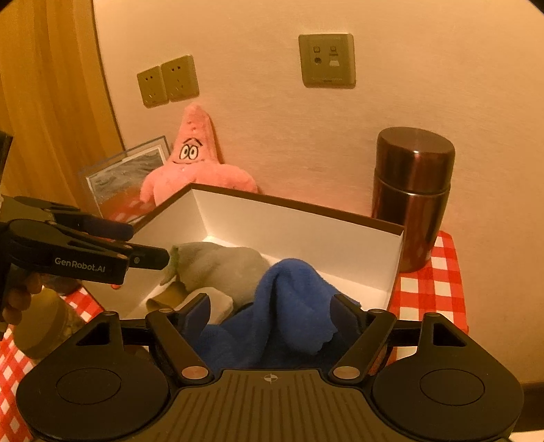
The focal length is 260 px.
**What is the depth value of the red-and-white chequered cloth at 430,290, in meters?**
0.319

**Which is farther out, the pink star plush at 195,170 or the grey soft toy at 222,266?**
pink star plush

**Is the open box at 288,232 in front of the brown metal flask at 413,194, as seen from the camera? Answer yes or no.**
No.

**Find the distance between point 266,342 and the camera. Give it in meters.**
0.258

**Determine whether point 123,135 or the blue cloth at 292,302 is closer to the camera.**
blue cloth at 292,302

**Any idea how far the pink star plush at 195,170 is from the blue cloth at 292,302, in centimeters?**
29.8

